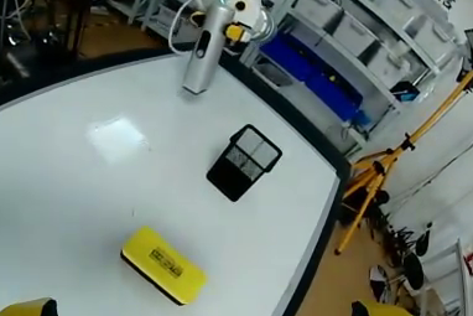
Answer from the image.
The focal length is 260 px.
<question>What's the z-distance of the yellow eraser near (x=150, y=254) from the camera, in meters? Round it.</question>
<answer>approximately 0.31m</answer>
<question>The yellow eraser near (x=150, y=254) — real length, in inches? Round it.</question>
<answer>approximately 4in</answer>
